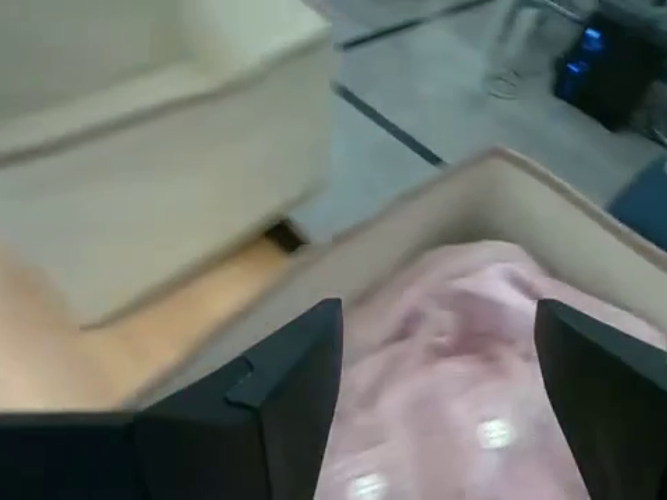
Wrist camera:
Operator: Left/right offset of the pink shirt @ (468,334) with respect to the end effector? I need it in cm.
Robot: right 3.2cm
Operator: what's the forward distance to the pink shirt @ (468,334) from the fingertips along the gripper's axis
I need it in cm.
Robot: 14.4cm
